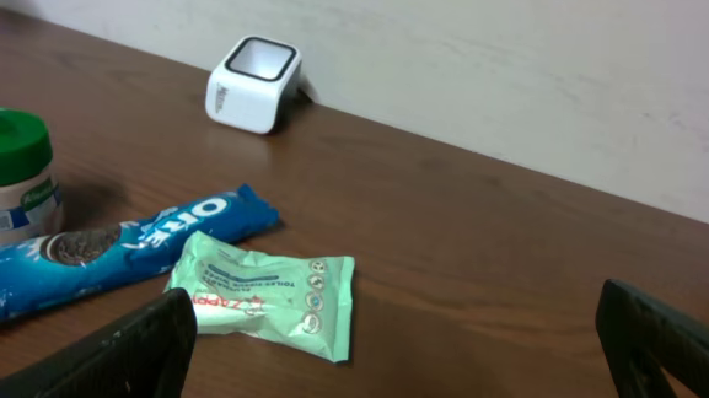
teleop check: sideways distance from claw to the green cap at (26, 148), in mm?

left: 226

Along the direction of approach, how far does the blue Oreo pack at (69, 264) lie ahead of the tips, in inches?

5.0

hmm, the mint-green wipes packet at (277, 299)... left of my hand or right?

left

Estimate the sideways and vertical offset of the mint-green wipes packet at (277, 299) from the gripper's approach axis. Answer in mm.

left: 74; down: 109

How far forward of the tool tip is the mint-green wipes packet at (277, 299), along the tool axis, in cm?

12.9

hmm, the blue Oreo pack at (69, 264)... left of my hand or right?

left

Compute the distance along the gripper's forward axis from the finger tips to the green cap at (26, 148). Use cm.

15.6

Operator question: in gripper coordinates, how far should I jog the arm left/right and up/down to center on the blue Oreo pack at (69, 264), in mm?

left: 201; down: 82

